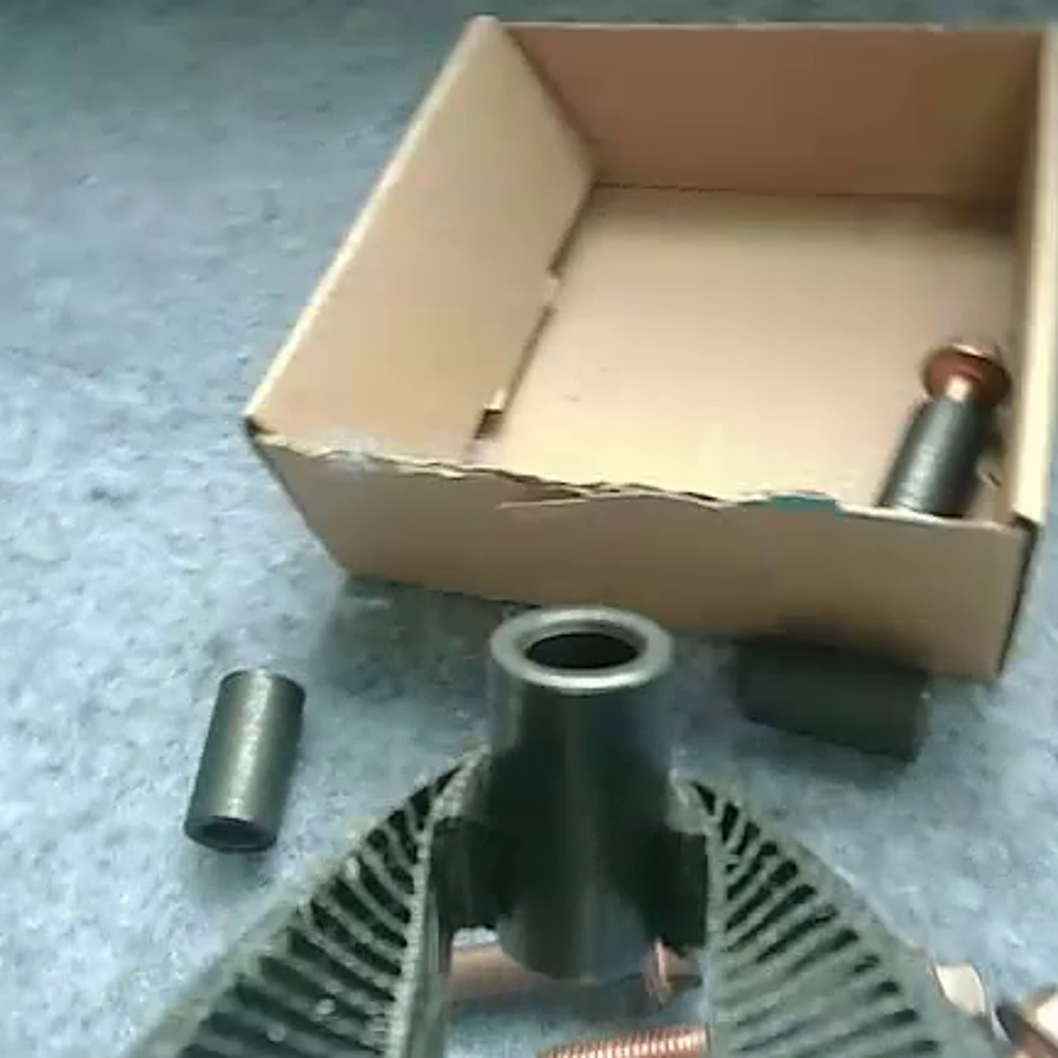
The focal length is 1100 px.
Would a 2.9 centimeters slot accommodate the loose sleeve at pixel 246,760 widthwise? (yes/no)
Yes.
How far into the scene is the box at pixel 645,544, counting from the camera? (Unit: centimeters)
Close to 21.7 centimeters.
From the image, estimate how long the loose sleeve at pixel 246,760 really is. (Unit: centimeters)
3.6 centimeters or so.
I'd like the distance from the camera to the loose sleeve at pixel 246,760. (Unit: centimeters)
It's 21.9 centimeters away.
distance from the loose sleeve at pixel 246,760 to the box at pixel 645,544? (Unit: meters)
I'd say 0.090 meters.
